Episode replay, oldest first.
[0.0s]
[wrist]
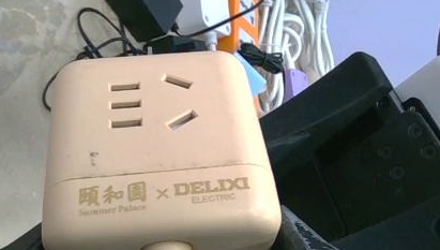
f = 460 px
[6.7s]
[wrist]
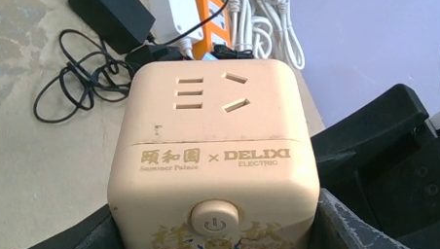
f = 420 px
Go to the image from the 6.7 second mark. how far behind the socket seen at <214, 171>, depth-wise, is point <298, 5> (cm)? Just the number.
69.6
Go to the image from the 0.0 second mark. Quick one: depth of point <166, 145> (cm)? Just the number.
11.1
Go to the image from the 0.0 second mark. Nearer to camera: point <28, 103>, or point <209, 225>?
point <209, 225>
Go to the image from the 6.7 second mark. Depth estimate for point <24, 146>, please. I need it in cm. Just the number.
31.6
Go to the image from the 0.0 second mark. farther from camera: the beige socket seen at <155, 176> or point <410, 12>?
point <410, 12>
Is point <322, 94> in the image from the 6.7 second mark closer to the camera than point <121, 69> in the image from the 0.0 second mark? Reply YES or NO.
NO
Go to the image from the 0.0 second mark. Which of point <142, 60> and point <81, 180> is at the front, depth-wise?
point <81, 180>
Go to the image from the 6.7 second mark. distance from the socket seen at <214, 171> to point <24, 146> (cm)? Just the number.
25.4
